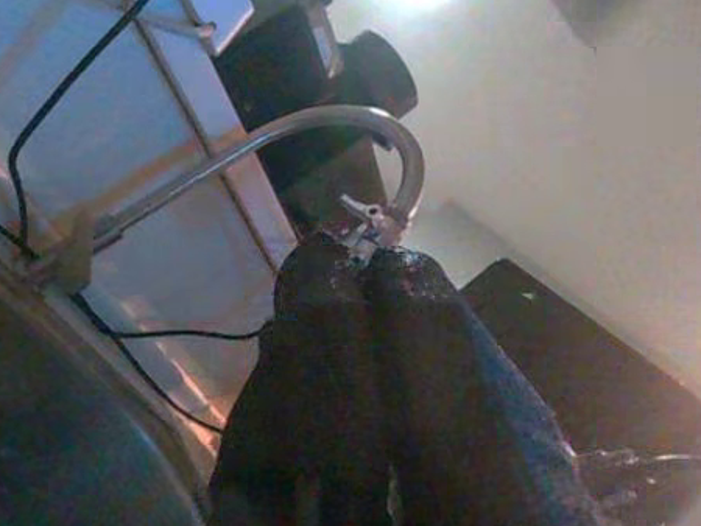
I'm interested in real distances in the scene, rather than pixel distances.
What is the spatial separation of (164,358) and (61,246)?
0.257 m

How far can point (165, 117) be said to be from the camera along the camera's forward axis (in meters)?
0.529

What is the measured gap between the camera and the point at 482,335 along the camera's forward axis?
0.074 metres

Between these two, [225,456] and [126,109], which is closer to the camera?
[225,456]

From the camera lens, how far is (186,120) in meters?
0.544

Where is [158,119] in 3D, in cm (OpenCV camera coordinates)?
(-16.8, -12.5, 52.7)

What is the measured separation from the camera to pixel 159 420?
0.636m

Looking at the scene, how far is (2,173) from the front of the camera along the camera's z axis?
48.2cm

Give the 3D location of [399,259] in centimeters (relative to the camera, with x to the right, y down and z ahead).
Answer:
(0.7, -0.1, 8.7)

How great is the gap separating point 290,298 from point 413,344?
0.016m

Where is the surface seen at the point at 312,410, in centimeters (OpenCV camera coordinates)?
(-0.4, 1.5, 6.3)

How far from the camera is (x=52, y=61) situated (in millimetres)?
450

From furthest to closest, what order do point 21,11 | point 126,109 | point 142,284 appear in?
1. point 142,284
2. point 126,109
3. point 21,11

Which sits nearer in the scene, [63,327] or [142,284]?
[63,327]

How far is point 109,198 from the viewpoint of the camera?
1.804 feet

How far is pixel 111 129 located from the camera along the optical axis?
1.674 ft

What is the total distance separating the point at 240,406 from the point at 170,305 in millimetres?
628

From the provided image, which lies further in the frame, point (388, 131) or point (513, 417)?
point (388, 131)

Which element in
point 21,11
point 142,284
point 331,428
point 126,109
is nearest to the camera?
point 331,428

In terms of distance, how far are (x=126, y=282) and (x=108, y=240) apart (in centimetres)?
11.3

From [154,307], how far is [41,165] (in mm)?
210

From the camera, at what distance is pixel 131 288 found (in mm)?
627

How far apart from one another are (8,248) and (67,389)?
13.1 centimetres
